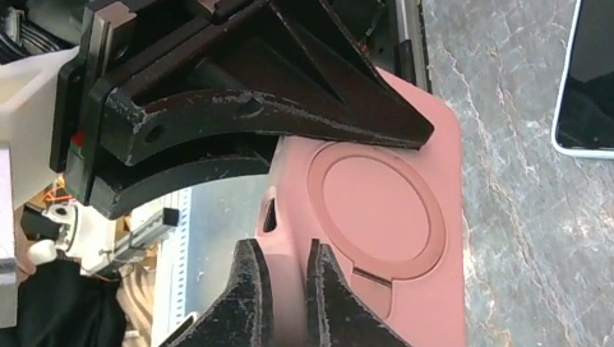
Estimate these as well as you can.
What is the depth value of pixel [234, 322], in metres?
~0.091 metres

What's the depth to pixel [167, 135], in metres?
~0.163 metres

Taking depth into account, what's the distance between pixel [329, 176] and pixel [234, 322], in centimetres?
~10.3 centimetres

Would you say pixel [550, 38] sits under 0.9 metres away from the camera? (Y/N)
Y

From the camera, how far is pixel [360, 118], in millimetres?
~200 millimetres

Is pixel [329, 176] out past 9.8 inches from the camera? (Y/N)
N

